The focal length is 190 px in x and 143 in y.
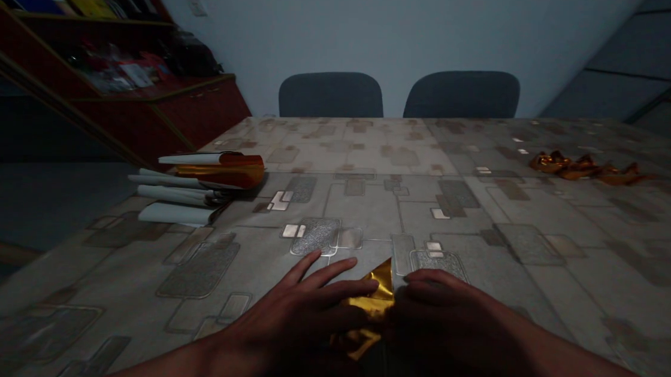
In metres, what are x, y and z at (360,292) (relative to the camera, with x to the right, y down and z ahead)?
(0.028, 0.148, 0.216)

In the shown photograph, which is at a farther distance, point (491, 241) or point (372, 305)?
point (491, 241)

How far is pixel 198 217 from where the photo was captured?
0.34 metres

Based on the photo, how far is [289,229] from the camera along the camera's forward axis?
31.1 cm

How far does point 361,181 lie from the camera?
0.39 meters

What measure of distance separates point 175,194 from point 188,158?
9.7cm

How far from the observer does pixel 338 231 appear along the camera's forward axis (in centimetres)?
29.9

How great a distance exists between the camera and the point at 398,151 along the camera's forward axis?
0.46 m

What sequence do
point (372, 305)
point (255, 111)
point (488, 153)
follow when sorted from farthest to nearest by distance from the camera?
1. point (255, 111)
2. point (488, 153)
3. point (372, 305)

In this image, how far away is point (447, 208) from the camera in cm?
31.4

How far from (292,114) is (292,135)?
0.748 ft

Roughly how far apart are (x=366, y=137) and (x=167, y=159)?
0.45 metres

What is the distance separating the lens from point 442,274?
0.635 ft

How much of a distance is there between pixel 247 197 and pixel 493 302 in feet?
1.26

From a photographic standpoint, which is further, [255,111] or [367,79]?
[255,111]

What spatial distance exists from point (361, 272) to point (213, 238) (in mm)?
229

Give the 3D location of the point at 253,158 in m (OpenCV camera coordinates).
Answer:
(-0.152, -0.077, 0.366)

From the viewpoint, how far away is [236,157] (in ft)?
1.19

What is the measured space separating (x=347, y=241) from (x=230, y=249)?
0.547 ft

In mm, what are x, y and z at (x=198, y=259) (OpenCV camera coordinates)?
(-183, 125, 290)

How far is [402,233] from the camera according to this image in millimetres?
286

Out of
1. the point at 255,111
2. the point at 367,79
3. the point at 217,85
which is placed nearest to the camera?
the point at 367,79

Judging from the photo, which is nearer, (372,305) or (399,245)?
(372,305)
